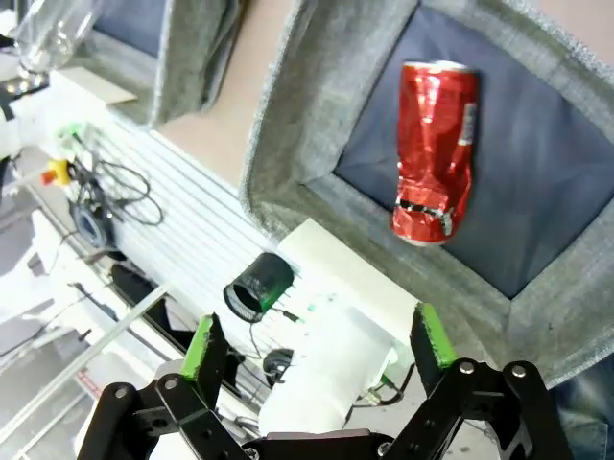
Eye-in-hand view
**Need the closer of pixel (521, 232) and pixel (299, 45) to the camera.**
pixel (299, 45)

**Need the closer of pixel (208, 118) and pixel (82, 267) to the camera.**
pixel (208, 118)

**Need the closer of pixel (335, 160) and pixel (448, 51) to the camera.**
pixel (448, 51)

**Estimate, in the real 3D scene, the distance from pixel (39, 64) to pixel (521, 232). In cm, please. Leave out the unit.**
52.3

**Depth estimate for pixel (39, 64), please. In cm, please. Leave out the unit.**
28.1

